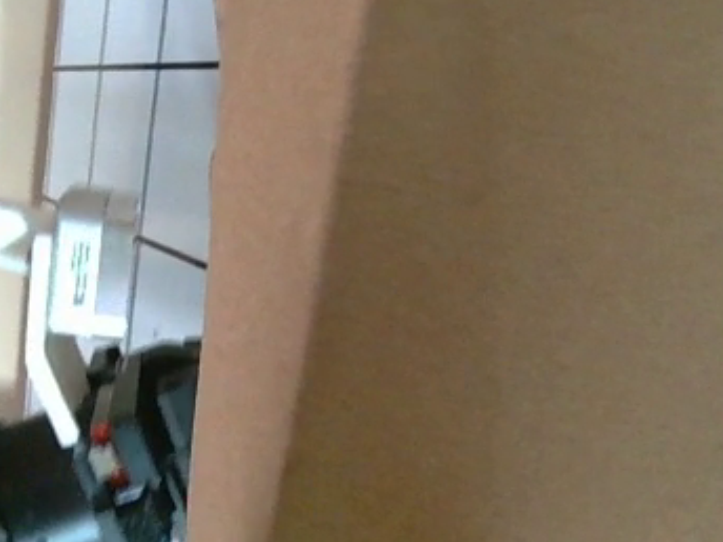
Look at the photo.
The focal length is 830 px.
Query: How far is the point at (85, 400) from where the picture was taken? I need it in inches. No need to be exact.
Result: Around 11 in.
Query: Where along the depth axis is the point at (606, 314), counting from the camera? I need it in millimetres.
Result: 96 mm, roughly.
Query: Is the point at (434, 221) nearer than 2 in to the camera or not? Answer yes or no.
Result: No.
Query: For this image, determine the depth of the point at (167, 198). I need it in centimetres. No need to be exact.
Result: It's about 47 cm away.
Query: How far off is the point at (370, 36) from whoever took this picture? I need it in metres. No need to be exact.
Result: 0.08 m or so.
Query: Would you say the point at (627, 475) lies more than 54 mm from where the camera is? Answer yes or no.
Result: Yes.
